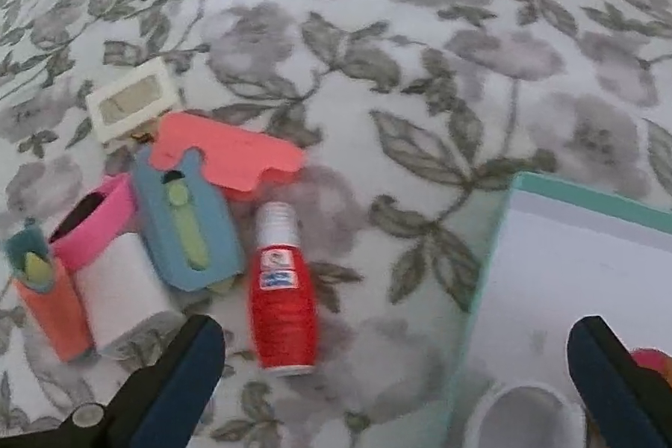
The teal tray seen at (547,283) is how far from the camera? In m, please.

About 0.20 m.

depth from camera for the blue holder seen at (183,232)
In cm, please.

Its depth is about 19 cm.

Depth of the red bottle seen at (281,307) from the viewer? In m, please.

Looks like 0.18 m.

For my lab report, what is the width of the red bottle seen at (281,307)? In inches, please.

The red bottle seen at (281,307): about 1 in.

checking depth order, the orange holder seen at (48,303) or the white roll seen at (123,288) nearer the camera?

I'd say the orange holder.

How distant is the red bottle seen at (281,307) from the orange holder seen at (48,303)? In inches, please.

Roughly 4 in in a straight line.

